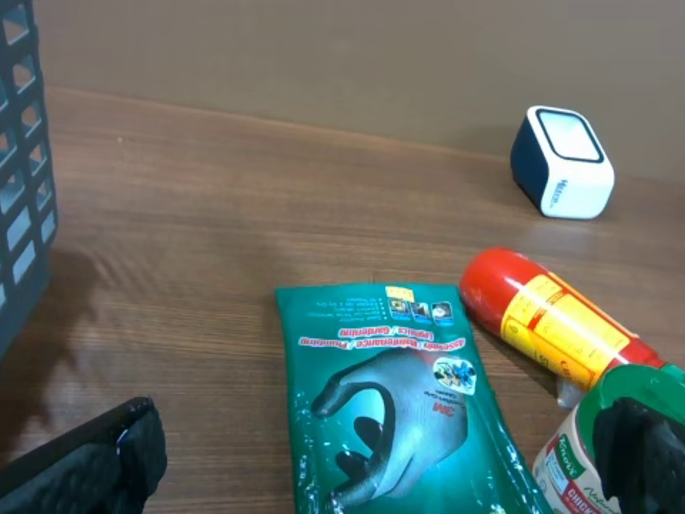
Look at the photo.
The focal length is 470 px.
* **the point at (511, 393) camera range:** 30.5 centimeters.
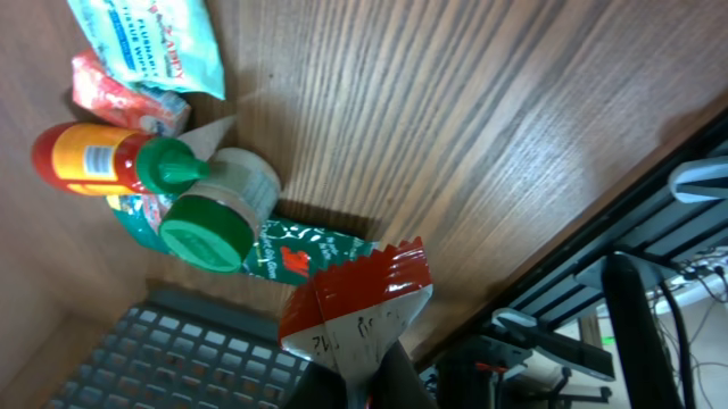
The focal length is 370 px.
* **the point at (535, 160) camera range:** 24.5 centimeters.
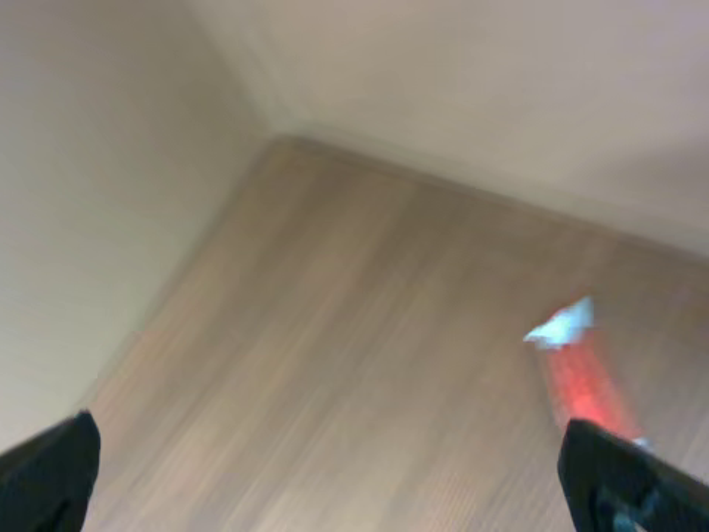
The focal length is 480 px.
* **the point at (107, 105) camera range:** 41.6 centimeters.
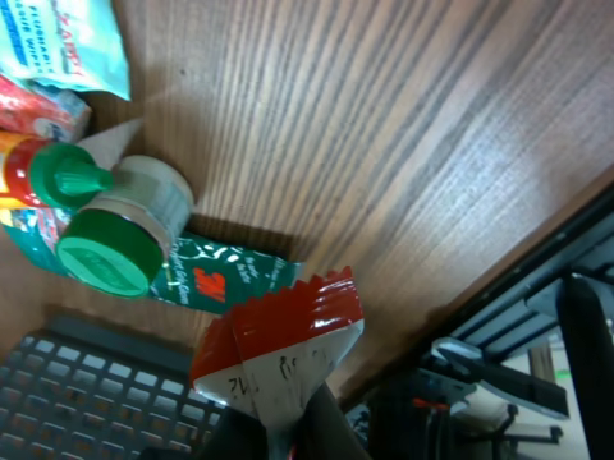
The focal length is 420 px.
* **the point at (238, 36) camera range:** 21.6 centimeters.
